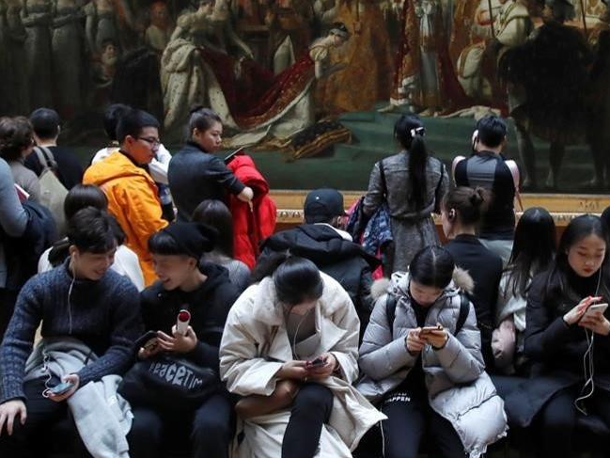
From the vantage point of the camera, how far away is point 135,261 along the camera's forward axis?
4695 millimetres

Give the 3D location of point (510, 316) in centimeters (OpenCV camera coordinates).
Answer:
(103, 44, 453)

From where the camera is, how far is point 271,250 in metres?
4.56

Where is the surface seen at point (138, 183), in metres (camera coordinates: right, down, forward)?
(-0.96, -0.26, 5.36)

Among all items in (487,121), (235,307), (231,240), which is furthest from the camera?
(487,121)

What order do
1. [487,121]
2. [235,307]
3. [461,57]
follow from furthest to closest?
1. [461,57]
2. [487,121]
3. [235,307]

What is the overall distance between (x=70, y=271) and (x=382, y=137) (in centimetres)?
657

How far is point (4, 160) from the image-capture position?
5.03 metres

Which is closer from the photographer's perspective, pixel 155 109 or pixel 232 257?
pixel 232 257

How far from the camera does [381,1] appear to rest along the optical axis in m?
10.2

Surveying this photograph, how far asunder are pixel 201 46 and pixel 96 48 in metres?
1.16

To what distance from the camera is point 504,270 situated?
4606 millimetres

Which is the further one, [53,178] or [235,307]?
[53,178]

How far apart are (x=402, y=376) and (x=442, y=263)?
0.59 m

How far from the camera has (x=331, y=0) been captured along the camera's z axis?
1020cm

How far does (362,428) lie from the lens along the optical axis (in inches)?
156

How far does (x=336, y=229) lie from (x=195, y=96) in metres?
5.73

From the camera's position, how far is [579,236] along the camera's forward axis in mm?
4119

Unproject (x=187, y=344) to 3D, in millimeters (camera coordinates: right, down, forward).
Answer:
(-508, 502, 4016)

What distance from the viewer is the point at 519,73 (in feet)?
33.4

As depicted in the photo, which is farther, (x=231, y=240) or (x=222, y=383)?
(x=231, y=240)

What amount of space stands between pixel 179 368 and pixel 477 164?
8.78ft

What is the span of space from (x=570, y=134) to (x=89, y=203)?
6.92 meters
